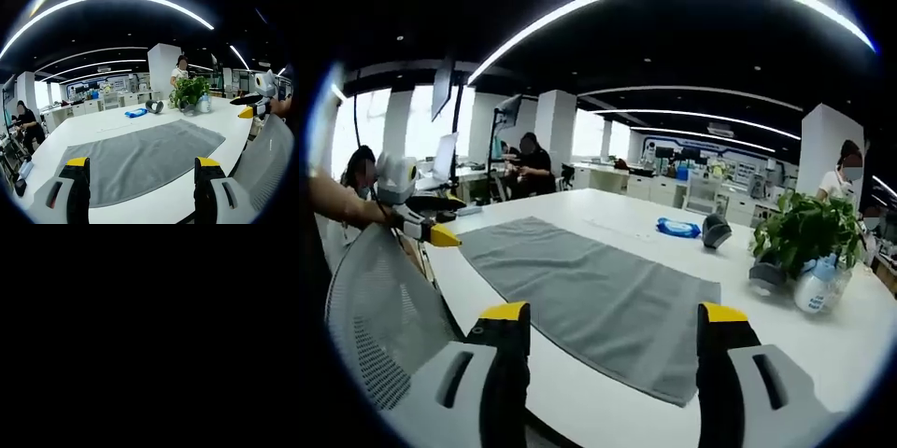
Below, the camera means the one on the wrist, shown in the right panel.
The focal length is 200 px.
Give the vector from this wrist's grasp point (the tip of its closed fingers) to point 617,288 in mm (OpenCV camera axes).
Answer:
(8, 93, 261)

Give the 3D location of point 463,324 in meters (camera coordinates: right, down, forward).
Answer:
(-0.237, 0.176, 0.220)

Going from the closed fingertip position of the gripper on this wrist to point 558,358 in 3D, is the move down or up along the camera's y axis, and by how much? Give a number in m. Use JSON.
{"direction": "down", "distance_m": 0.141}

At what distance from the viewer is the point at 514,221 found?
67.7cm

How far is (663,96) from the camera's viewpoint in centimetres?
411.5

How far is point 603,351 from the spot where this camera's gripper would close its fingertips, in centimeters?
17.8

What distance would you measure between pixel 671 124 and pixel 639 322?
6.547 metres

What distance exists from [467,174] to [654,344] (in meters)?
2.321

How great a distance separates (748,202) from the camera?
2.246m

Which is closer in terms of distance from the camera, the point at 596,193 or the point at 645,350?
the point at 645,350

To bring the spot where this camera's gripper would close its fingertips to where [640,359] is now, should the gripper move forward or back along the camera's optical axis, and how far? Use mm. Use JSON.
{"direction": "forward", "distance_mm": 98}

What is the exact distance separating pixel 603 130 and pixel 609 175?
3.036 m

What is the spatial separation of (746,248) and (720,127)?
5.990 metres

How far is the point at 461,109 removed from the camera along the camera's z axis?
9.379 feet

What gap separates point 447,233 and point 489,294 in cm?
16.8

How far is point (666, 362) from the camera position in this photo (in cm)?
22.0

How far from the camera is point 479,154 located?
141.34 inches

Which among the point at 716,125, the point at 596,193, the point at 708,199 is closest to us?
the point at 596,193

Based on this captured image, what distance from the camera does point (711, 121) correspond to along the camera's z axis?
4983 mm

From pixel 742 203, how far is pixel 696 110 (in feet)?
11.289

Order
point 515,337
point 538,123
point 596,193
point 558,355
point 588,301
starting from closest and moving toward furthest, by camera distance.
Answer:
point 515,337
point 558,355
point 588,301
point 596,193
point 538,123

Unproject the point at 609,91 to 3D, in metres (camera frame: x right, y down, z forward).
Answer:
(0.025, -3.190, 4.283)

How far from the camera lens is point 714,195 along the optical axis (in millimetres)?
2564

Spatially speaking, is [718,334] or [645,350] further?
[645,350]

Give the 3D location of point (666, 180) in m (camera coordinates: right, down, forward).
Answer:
(0.860, -0.544, 2.802)

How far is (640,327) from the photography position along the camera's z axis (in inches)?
11.34
